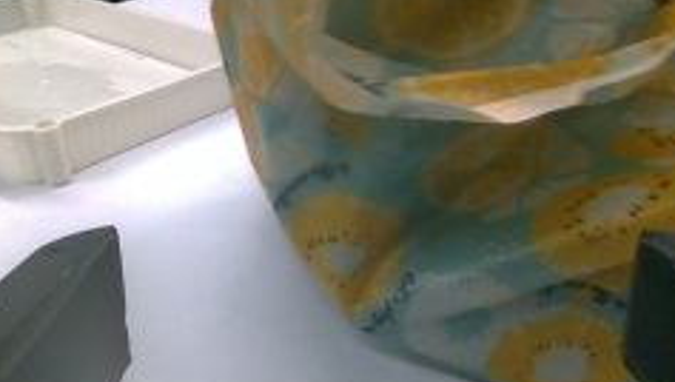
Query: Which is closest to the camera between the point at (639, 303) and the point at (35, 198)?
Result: The point at (639, 303)
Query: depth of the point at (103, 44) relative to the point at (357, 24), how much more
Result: Approximately 42.3 centimetres
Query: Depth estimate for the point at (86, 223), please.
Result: Approximately 32.8 centimetres
